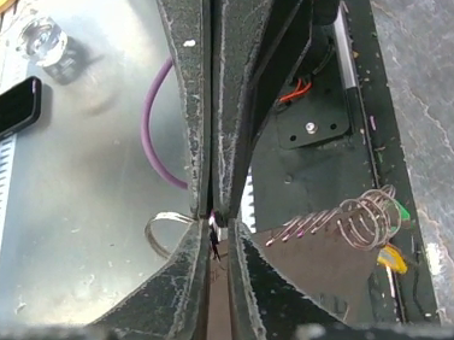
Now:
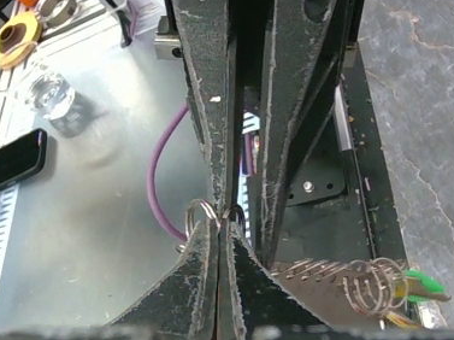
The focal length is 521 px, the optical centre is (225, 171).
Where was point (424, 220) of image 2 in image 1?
[432, 159]
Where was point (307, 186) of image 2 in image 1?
[310, 127]
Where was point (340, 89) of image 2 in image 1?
[342, 23]
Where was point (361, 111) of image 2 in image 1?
[366, 46]
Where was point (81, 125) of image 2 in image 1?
[75, 72]
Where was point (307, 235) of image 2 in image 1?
[310, 178]
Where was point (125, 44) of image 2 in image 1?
out of view
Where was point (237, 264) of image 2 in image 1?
on the gripper
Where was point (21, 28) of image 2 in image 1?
out of view
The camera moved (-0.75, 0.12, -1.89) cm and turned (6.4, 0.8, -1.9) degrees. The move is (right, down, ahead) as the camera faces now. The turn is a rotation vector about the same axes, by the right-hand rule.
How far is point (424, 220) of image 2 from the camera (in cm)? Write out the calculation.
In image 1: (432, 159)
Lens distortion: small
Corrected for the turn = (432, 159) rotated by (-6.4, -0.8, 1.9) degrees = (424, 224)
Disparity in y = 224 - 220 = 4 px, too small to triangulate
Depth by eye ≈ 45.5 cm
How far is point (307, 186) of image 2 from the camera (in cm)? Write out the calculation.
In image 1: (310, 127)
Lens distortion: small
Corrected for the turn = (310, 127) rotated by (-6.4, -0.8, 1.9) degrees = (303, 188)
Disparity in x = 303 - 307 = -4 px, too small to triangulate
Depth by eye ≈ 51.3 cm
